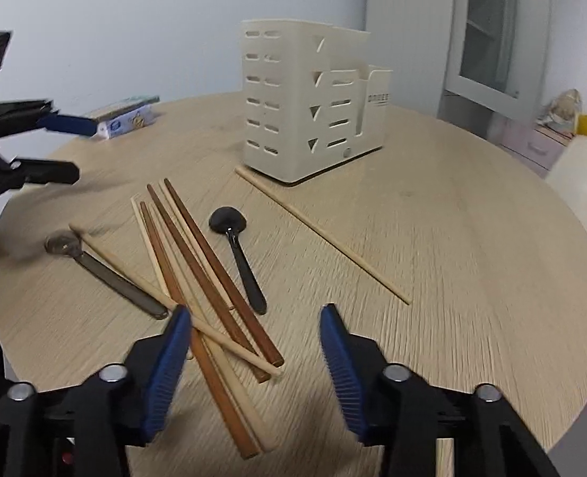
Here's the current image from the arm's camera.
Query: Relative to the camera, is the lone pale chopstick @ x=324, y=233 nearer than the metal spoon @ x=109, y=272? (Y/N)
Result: N.
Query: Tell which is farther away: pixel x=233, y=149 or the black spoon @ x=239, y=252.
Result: Pixel x=233, y=149.
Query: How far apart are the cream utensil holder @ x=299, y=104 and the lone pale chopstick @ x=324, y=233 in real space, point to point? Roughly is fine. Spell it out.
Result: One hundred twenty-five millimetres.
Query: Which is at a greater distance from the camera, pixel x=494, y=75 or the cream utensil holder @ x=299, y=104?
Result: Pixel x=494, y=75.
